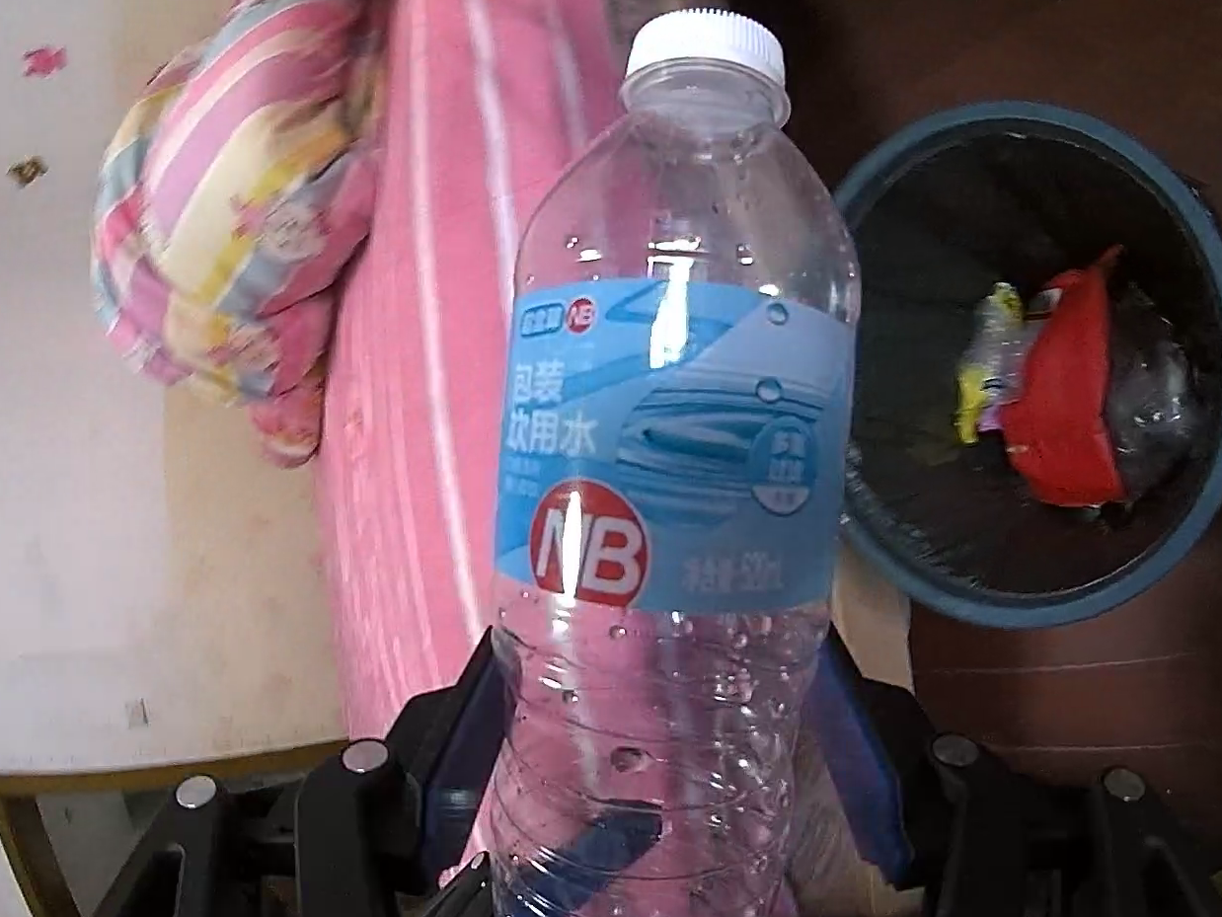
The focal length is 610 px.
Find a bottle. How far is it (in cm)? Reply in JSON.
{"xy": [686, 275], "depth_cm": 8.7}
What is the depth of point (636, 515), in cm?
8.8
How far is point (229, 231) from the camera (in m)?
0.503
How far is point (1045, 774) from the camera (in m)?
0.499
